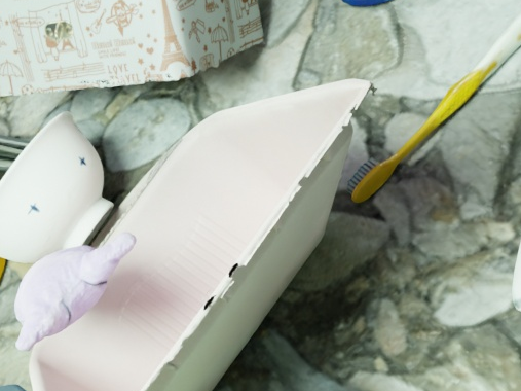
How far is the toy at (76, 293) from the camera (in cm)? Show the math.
Endpoints: (16, 318), (135, 238)
True size ≈ 8.1 cm
Apparent size = √((135 - 16)² + (318 - 238)²) = 143 px
Focal length ≈ 940 px
Depth = focal length · true size / apparent size = 940 · 8.1 / 143 = 53.2 cm
